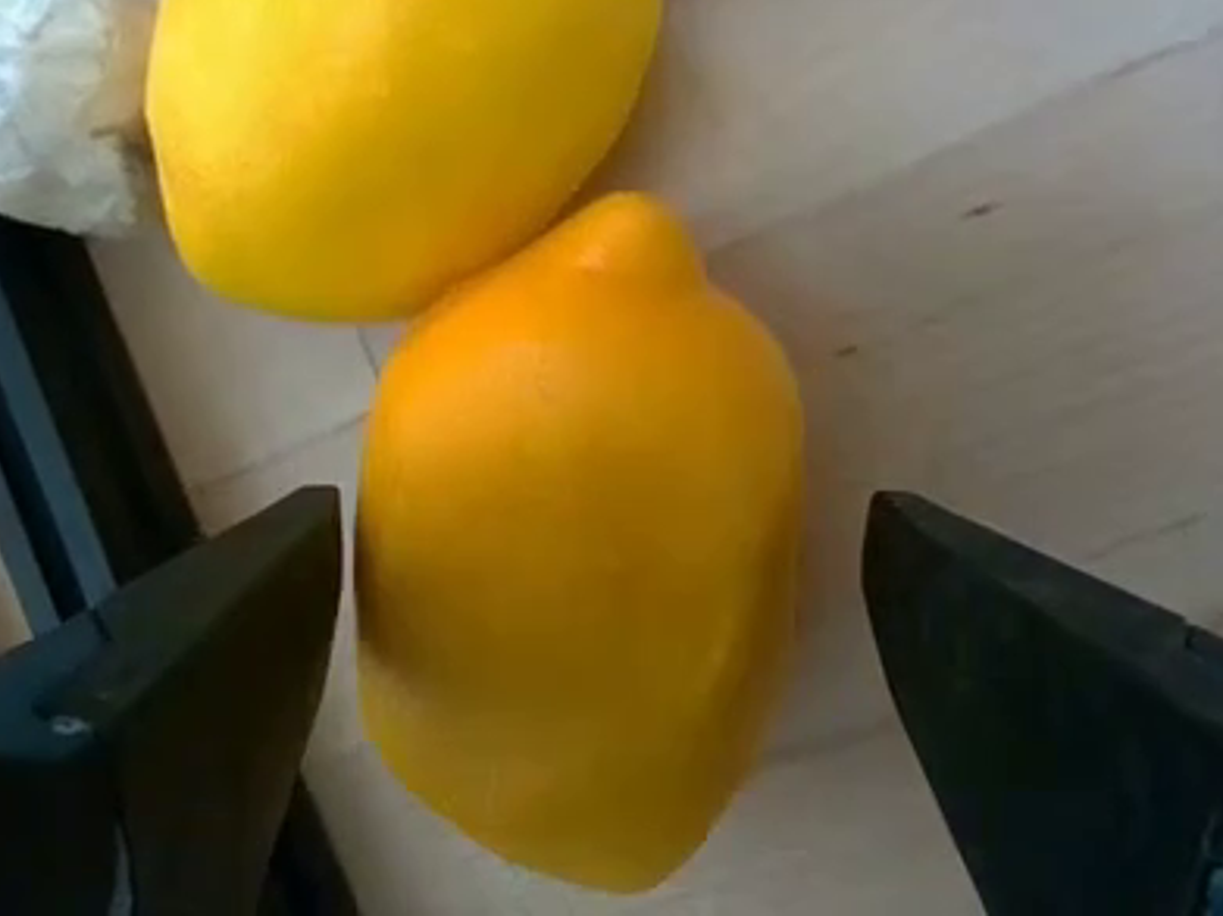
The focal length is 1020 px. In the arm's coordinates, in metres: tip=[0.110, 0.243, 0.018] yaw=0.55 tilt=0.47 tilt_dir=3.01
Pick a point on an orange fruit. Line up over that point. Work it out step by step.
Orange fruit: pixel (580, 542)
Where the gripper would land: (609, 539)
Offset right in the picture: about 0.002 m
Offset up in the picture: about 0.003 m
Picture right, in the arm's axes = (cos(yaw), sin(yaw)) = (cos(0.55), sin(0.55)) = (0.853, 0.523)
Picture up, in the arm's axes = (-sin(yaw), cos(yaw)) = (-0.523, 0.853)
Move = offset right * picture right + offset up * picture up = 0.002 * (0.853, 0.523) + 0.003 * (-0.523, 0.853) = (0.000, 0.004) m
Goal = tip + move = (0.110, 0.243) + (0.000, 0.004) = (0.110, 0.247) m
Distance to move = sqrt(0.000^2 + 0.004^2) = 0.004 m
Lined up already (within 0.02 m)? 0.004 < 0.02, so yes
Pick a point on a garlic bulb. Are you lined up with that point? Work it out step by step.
Garlic bulb: pixel (20, 57)
Where the gripper would land: (609, 539)
Offset right in the picture: about -0.064 m
Offset up in the picture: about 0.053 m
Picture right, in the arm's axes = (cos(yaw), sin(yaw)) = (cos(0.55), sin(0.55)) = (0.853, 0.523)
Picture up, in the arm's axes = (-sin(yaw), cos(yaw)) = (-0.523, 0.853)
Move = offset right * picture right + offset up * picture up = -0.064 * (0.853, 0.523) + 0.053 * (-0.523, 0.853) = (-0.082, 0.012) m
Goal = tip + move = (0.110, 0.243) + (-0.082, 0.012) = (0.028, 0.255) m
Distance to move = sqrt((-0.082)^2 + 0.012^2) = 0.083 m
Lined up (within 0.02 m)? 0.083 >= 0.02, so no
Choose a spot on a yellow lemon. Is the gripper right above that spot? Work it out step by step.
Yellow lemon: pixel (408, 45)
Where the gripper would land: (609, 539)
Offset right in the picture: about -0.014 m
Offset up in the picture: about 0.050 m
Picture right, in the arm's axes = (cos(yaw), sin(yaw)) = (cos(0.55), sin(0.55)) = (0.853, 0.523)
Picture up, in the arm's axes = (-sin(yaw), cos(yaw)) = (-0.523, 0.853)
Move = offset right * picture right + offset up * picture up = -0.014 * (0.853, 0.523) + 0.050 * (-0.523, 0.853) = (-0.038, 0.035) m
Goal = tip + move = (0.110, 0.243) + (-0.038, 0.035) = (0.072, 0.278) m
Distance to move = sqrt((-0.038)^2 + 0.035^2) = 0.052 m
Lined up (within 0.02 m)? 0.052 >= 0.02, so no
